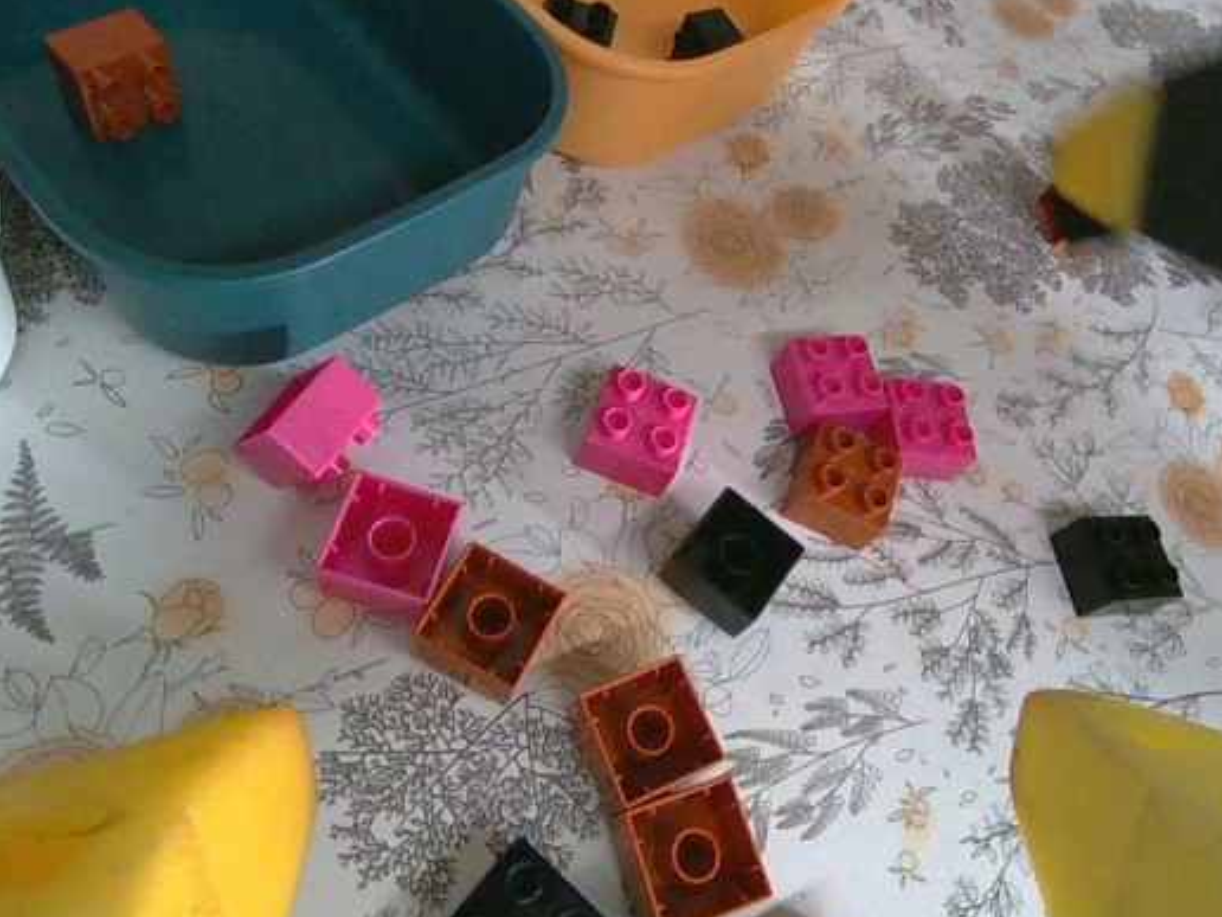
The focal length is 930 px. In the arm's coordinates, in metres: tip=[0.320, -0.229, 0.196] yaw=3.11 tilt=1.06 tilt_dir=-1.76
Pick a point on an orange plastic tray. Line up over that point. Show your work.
Orange plastic tray: pixel (661, 110)
Spot straight below the gripper: (486, 904)
Offset right in the image: about 0.039 m
Offset up in the image: about 0.263 m
Image right, in the arm's axes = (cos(yaw), sin(yaw)) = (cos(3.11), sin(3.11)) = (-1.000, 0.032)
Image up, in the arm's axes = (-sin(yaw), cos(yaw)) = (-0.032, -1.000)
Move = offset right * image right + offset up * image up = 0.039 * (-1.000, 0.032) + 0.263 * (-0.032, -1.000) = (-0.047, -0.262) m
New position = tip + move = (0.320, -0.229) + (-0.047, -0.262) = (0.273, -0.491) m
Distance to move = sqrt((-0.047)^2 + (-0.262)^2) = 0.266 m
Already lined up (within 0.02 m)? 0.266 >= 0.02, so no
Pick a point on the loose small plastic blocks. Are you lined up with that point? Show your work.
Loose small plastic blocks: pixel (638, 425)
Spot straight below the gripper: (486, 904)
Offset right in the image: about 0.037 m
Offset up in the image: about 0.139 m
Image right, in the arm's axes = (cos(yaw), sin(yaw)) = (cos(3.11), sin(3.11)) = (-1.000, 0.032)
Image up, in the arm's axes = (-sin(yaw), cos(yaw)) = (-0.032, -1.000)
Move = offset right * image right + offset up * image up = 0.037 * (-1.000, 0.032) + 0.139 * (-0.032, -1.000) = (-0.041, -0.138) m
New position = tip + move = (0.320, -0.229) + (-0.041, -0.138) = (0.279, -0.367) m
Distance to move = sqrt((-0.041)^2 + (-0.138)^2) = 0.144 m
Lined up (within 0.02 m)? 0.144 >= 0.02, so no
